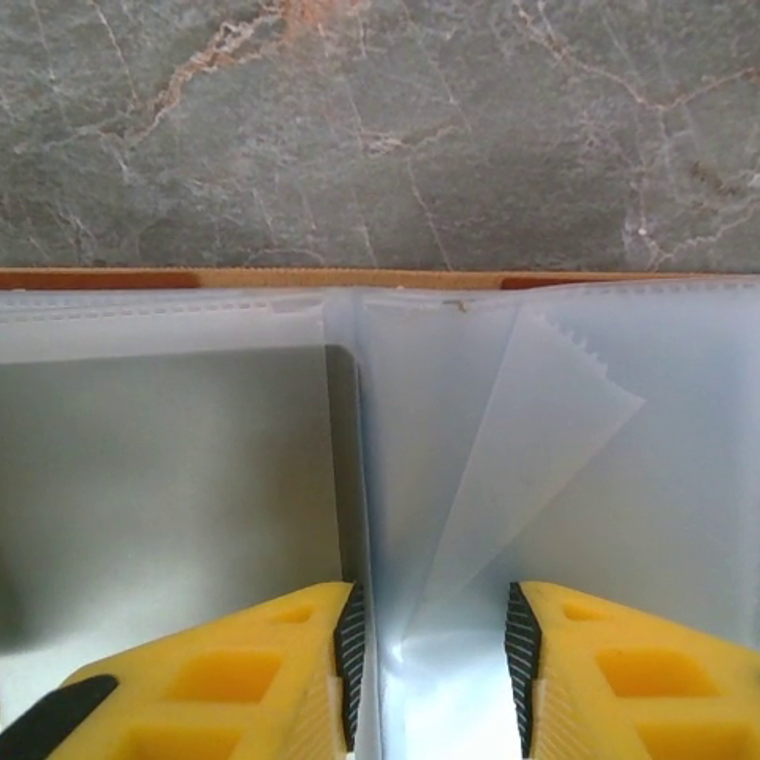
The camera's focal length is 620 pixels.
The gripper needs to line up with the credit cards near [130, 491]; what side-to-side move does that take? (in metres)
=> left by 0.043
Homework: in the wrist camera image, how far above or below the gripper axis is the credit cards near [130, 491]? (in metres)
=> up by 0.020
